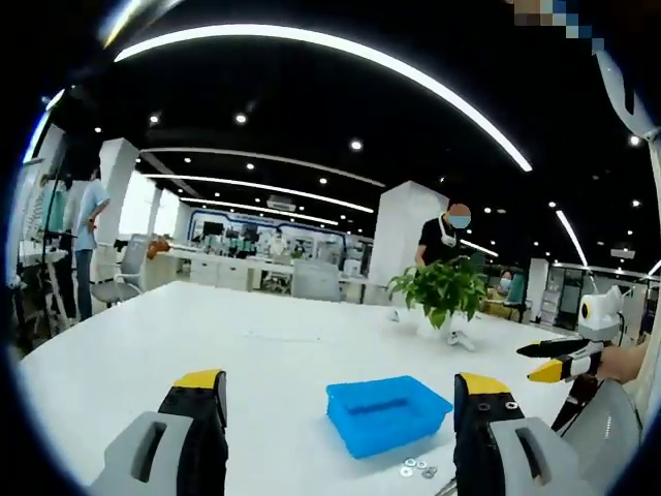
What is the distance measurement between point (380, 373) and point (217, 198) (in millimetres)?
5352

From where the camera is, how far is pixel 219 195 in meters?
4.365

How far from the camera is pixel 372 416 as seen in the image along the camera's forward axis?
216 mm

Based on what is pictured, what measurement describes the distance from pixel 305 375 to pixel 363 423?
17.0 centimetres

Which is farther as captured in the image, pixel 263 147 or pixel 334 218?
pixel 334 218

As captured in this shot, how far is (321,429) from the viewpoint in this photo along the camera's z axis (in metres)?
0.227

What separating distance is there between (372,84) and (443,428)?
2448 millimetres

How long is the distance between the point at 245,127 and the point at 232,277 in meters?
2.096

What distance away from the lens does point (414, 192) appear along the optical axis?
1780 mm

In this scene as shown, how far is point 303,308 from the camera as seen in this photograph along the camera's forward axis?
731 mm

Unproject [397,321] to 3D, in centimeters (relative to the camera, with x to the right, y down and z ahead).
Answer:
(17.2, 16.7, 66.0)

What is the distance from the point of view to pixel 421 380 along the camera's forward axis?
0.346 meters

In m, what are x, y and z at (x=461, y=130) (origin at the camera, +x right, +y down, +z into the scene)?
(1.364, -1.593, 1.863)

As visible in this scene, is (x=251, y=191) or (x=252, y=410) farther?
(x=251, y=191)

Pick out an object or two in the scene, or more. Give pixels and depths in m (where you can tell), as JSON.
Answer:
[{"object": "container", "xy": [388, 414], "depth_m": 0.224}, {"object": "potted plant", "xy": [444, 288]}]

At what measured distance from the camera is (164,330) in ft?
1.318

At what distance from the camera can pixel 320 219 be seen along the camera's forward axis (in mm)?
4384

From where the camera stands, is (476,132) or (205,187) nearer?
(476,132)
